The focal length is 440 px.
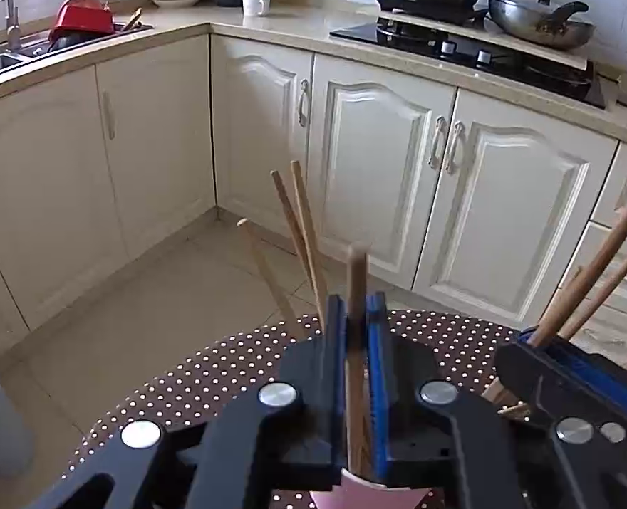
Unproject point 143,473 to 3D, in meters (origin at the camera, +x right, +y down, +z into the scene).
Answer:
(-0.029, 0.038, 0.064)

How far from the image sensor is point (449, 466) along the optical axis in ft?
0.230

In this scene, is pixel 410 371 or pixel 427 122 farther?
pixel 427 122

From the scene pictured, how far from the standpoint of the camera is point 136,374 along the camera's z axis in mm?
1141

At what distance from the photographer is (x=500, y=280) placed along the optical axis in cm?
114.4

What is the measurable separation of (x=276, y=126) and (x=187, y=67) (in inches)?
13.53

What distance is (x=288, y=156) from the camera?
1.350m

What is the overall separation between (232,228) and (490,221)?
0.976 meters

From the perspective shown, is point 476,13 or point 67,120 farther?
point 476,13

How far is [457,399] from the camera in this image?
0.263 ft

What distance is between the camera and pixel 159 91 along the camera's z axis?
1.190m

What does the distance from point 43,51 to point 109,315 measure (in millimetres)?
823

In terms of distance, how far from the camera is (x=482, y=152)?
0.983 m

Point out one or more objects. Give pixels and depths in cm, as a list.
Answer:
- pink cup [368, 504]: 22.2 cm
- dotted worktop [204, 383]: 37.1 cm

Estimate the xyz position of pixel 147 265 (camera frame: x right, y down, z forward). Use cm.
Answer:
(-58.2, 5.2, 146.5)

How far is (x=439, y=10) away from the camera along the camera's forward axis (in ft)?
3.350

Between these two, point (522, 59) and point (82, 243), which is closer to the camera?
point (522, 59)

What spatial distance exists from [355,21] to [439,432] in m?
1.470
